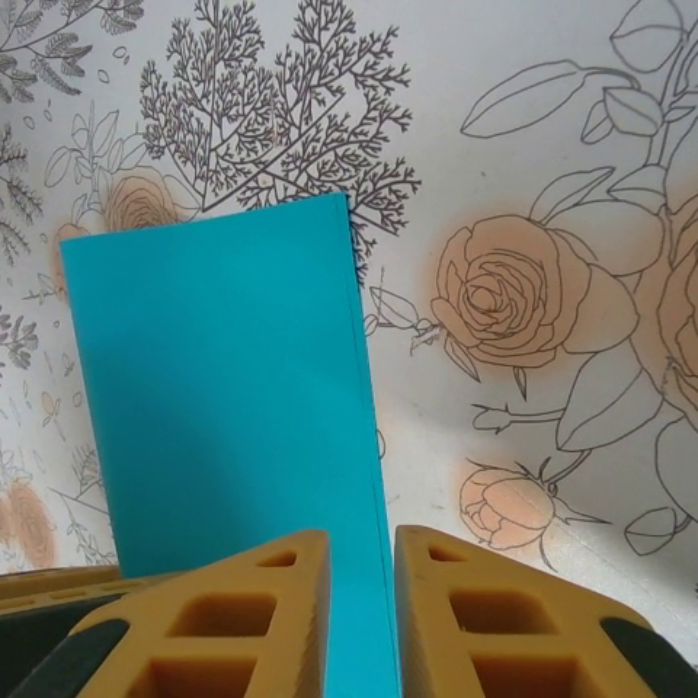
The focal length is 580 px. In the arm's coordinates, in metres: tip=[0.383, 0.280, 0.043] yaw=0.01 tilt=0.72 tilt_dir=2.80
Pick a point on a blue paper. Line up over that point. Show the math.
Blue paper: at (236, 436)
Going straight down, the gripper lands at: (446, 496)
Offset right in the image ≈ -0.054 m
Offset up in the image ≈ 0.003 m
Image right, in the arm's axes = (cos(yaw), sin(yaw)) = (cos(0.01), sin(0.01)) = (1.000, 0.010)
Image up, in the arm's axes = (-sin(yaw), cos(yaw)) = (-0.010, 1.000)
Move = offset right · image right + offset up · image up = -0.054 · (1.000, 0.010) + 0.003 · (-0.010, 1.000) = (-0.054, 0.002) m
New position = tip + move = (0.383, 0.280) + (-0.054, 0.002) = (0.329, 0.282) m
Distance to move = √((-0.054)² + 0.002²) = 0.054 m
Lined up before the move (within 0.02 m)? 0.054 ≥ 0.02, so no
